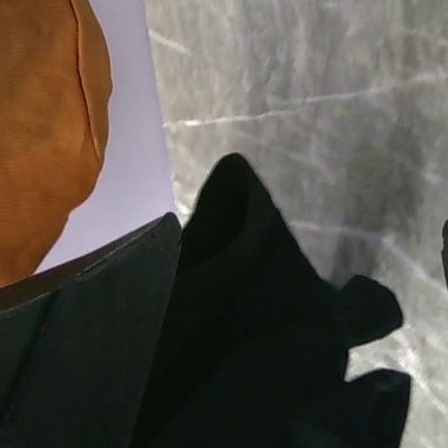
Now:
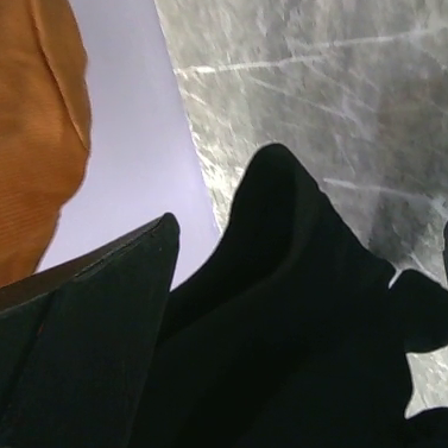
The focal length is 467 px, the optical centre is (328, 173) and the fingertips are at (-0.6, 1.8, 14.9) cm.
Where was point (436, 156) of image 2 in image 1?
[389, 196]
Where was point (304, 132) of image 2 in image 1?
[276, 178]
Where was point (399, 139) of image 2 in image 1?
[358, 182]
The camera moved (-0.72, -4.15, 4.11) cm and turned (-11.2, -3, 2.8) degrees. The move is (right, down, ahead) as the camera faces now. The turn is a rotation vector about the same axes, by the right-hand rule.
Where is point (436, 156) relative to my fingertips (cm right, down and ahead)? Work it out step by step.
Same point in image 1: (389, 196)
Lens distortion: small
Corrected for the turn = (389, 196) rotated by (11.2, 3, -2.8) degrees = (414, 100)
Shift in y = 100 - 156 = -56 px
Pixels from centre = 100 - 173 = -73 px
Depth = (focal length * move down - pixels from centre * move ahead) / shift = (467 * (-4.15) - (-73) * 4.11) / (-56) = (-1938.05 - (-300.03)) / (-56) = -1638.02 / (-56) = 29.3 cm
Right of the camera = (x - centre x) * depth / focal length = (436 - 328) * 29.3 / 467 = 6.8 cm
Down from the camera = (y - centre y) * depth / focal length = (156 - 173) * 29.3 / 467 = -1.1 cm
Offset = (right, down, depth) - fingertips = (6.8, -1.1, 29.3) - (-0.6, 1.8, 14.9) = (7.4, -2.9, 14.4) cm
Between the fingers? no
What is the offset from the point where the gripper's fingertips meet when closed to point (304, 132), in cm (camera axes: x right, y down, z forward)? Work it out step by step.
Same point in image 1: (276, 178)
Lens distortion: small
Corrected for the turn = (276, 178) rotated by (11.2, 3, -2.8) degrees = (298, 88)
Shift in y = 88 - 132 = -44 px
Pixels from centre = 88 - 173 = -85 px
Depth = (focal length * move down - pixels from centre * move ahead) / shift = (467 * (-4.15) - (-85) * 4.11) / (-44) = (-1938.05 - (-349.35)) / (-44) = -1588.7 / (-44) = 36.1 cm
Right of the camera = (x - centre x) * depth / focal length = (304 - 328) * 36.1 / 467 = -1.9 cm
Down from the camera = (y - centre y) * depth / focal length = (132 - 173) * 36.1 / 467 = -3.2 cm
Offset = (right, down, depth) - fingertips = (-1.9, -3.2, 36.1) - (-0.6, 1.8, 14.9) = (-1.3, -5.0, 21.2) cm
Between the fingers? no
